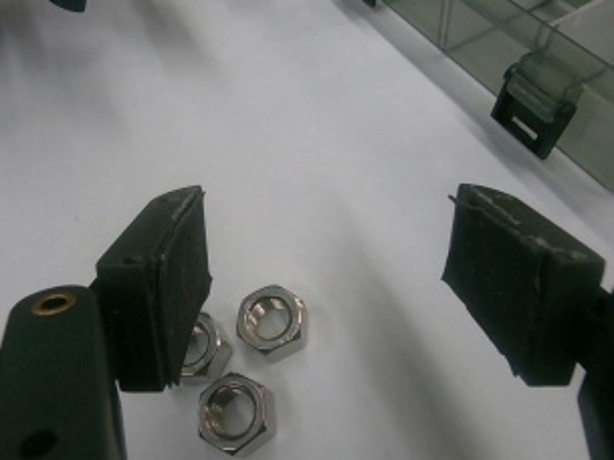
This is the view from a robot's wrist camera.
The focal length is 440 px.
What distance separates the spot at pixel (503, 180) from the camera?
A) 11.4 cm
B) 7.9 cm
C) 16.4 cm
C
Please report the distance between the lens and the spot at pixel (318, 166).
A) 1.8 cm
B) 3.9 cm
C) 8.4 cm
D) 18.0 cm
D
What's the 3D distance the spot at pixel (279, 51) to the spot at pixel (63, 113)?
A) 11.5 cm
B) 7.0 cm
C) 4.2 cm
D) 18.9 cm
A
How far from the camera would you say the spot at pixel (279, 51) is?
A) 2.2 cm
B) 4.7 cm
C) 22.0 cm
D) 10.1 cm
C
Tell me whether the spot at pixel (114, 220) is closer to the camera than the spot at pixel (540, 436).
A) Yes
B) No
B
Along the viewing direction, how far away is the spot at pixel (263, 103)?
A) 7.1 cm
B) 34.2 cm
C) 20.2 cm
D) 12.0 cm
C
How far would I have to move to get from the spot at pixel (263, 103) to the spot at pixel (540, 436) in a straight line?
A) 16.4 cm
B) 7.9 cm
A
